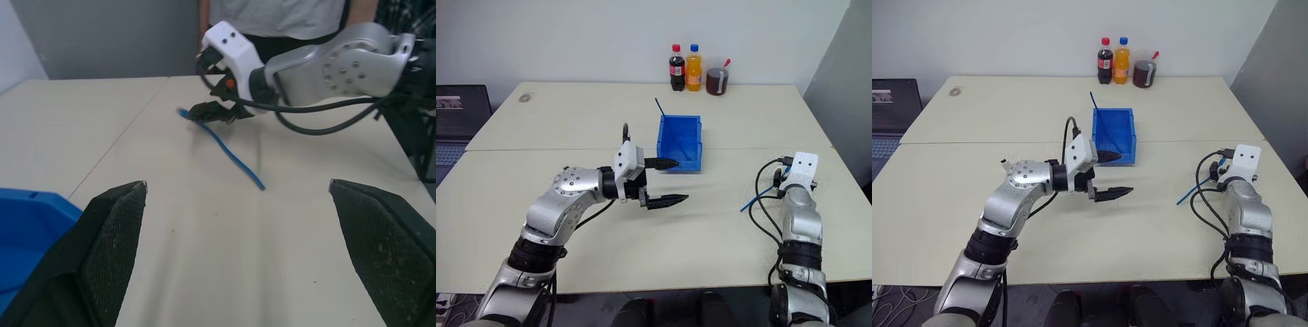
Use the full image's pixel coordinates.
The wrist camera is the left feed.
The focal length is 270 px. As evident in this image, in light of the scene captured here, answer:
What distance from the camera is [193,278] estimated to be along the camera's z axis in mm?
240

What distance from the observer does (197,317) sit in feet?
0.701

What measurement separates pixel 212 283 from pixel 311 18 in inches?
32.06

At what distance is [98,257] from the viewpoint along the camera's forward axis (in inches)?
2.47

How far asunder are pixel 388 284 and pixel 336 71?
23.5 cm

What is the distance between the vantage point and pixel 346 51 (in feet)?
0.798

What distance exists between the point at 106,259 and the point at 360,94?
27.7 centimetres

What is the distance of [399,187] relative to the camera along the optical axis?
1.053 ft

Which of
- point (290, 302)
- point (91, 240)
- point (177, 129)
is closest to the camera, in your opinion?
point (91, 240)

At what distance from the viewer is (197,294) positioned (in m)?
0.228

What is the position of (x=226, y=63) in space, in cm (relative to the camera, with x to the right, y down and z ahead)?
(1.0, -12.1, 32.0)

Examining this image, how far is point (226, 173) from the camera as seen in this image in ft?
1.135

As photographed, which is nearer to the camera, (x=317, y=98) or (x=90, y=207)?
(x=90, y=207)

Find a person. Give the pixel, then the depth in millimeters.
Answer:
[276, 15], 786 millimeters

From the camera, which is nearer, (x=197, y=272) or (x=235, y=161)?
(x=197, y=272)

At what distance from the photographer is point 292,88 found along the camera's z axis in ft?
0.967

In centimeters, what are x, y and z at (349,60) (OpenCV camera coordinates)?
(12.1, -9.6, 24.6)

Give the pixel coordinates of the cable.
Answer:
[225,147]

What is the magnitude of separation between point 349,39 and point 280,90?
0.085 meters
